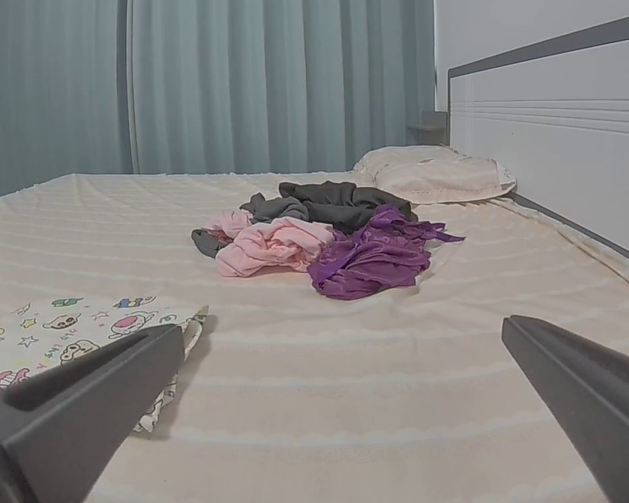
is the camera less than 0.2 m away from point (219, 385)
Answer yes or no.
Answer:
No.
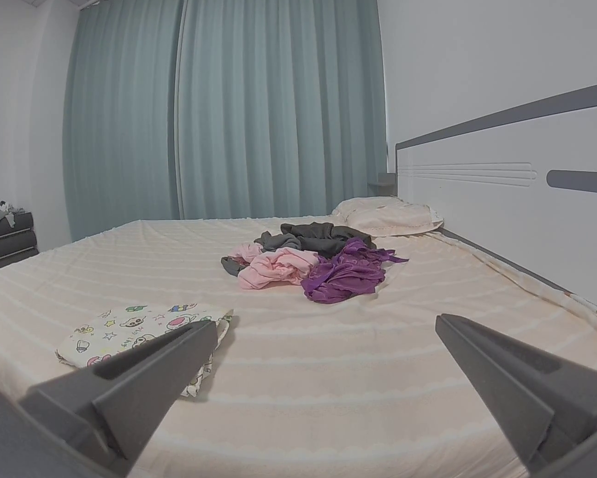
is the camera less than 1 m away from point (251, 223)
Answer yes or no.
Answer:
No.
